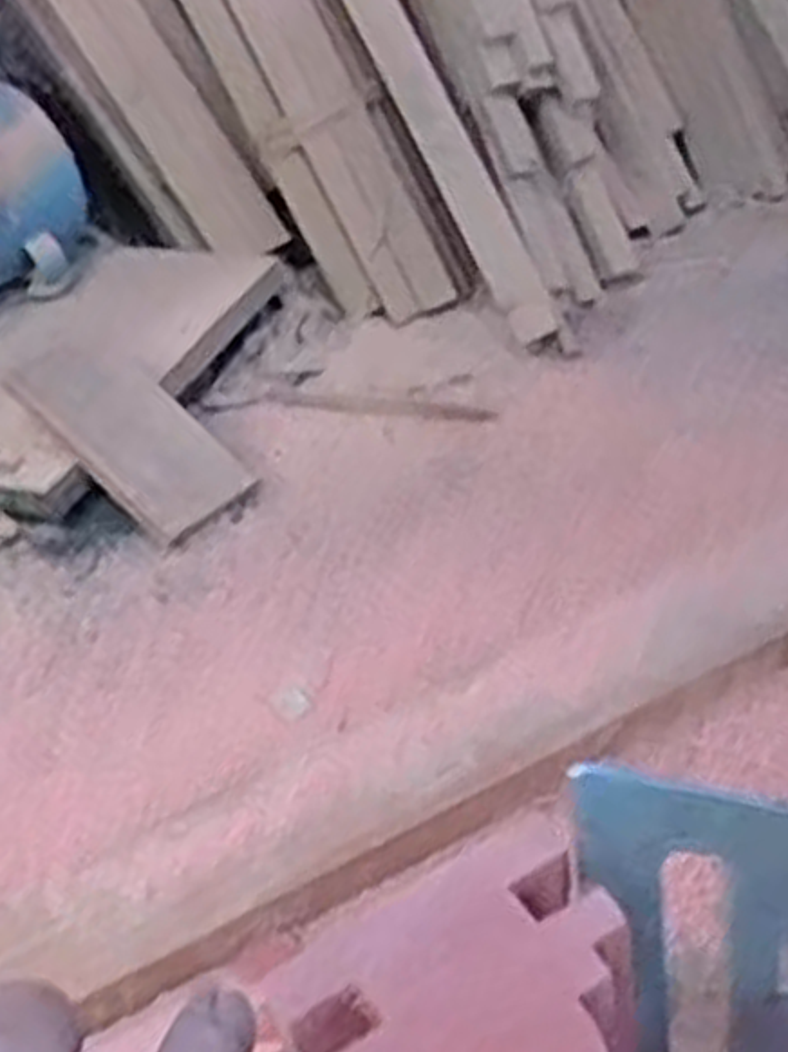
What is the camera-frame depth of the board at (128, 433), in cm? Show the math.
Edges: (42, 354), (211, 518)
Actual size across the line of sight ≈ 20.9 cm
Apparent size = √((211 − 42)² + (518 − 354)²) = 235 px
Focal length ≈ 1340 px
Depth = focal length × actual size / apparent size = 1340 × 20.9 / 235 = 119.2 cm
